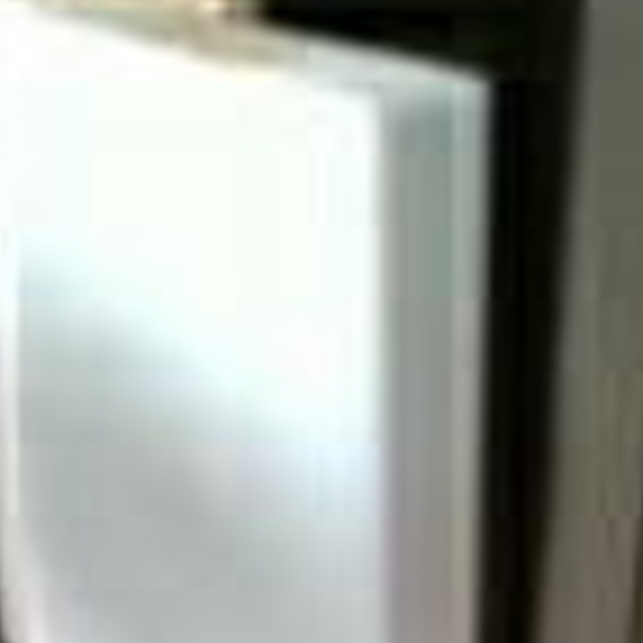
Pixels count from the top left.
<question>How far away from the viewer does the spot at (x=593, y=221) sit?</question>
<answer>9.8 cm</answer>
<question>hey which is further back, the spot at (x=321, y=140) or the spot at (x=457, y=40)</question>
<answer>The spot at (x=457, y=40)</answer>
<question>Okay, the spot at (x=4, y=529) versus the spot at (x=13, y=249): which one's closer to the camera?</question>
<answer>The spot at (x=13, y=249)</answer>
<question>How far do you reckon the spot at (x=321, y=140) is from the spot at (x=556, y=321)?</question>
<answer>6.0 cm</answer>
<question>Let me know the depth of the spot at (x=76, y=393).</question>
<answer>6.3 cm</answer>
